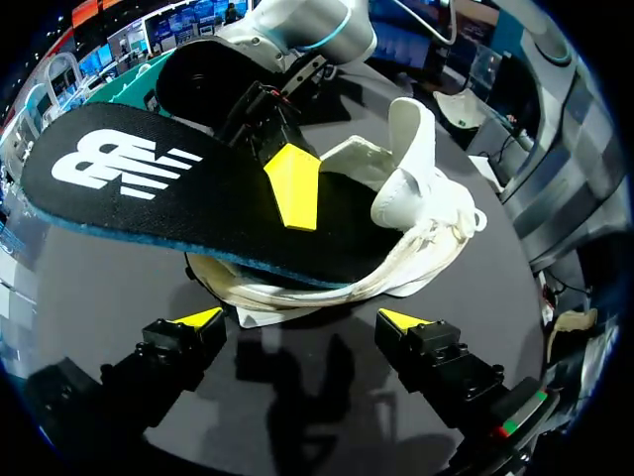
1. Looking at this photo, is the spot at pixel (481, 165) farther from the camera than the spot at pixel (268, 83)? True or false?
True
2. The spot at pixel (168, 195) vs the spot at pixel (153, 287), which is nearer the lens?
spot at pixel (168, 195)
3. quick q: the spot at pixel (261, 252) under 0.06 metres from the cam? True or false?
False
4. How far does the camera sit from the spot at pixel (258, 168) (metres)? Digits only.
0.096
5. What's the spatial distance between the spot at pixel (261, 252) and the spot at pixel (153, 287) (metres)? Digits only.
0.189
